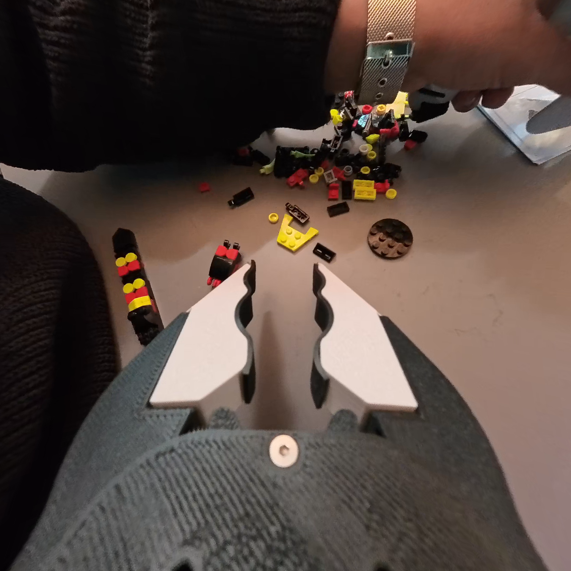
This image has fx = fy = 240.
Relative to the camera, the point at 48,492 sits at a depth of 0.137 metres.
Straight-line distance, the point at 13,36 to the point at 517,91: 0.356 metres.
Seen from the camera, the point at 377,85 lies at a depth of 0.145 metres.
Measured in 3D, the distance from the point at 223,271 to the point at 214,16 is 0.139 metres.
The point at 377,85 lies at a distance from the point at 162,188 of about 0.184 metres.
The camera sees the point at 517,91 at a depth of 0.208 metres.
